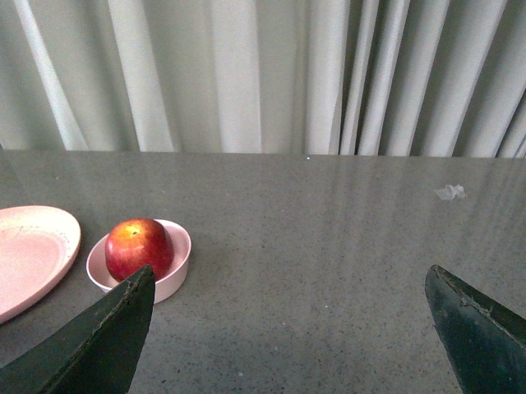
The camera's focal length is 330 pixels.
Fingertips: closer than 0.6m to the bowl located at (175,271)?
Options: No | Yes
Yes
What's the sideways correction so the jaws line up with the apple?
Options: 0.143m left | 0.143m right
0.143m left
Would the apple remain out ahead of the end effector after it moves 0.5m forward?
Options: Yes | No
No
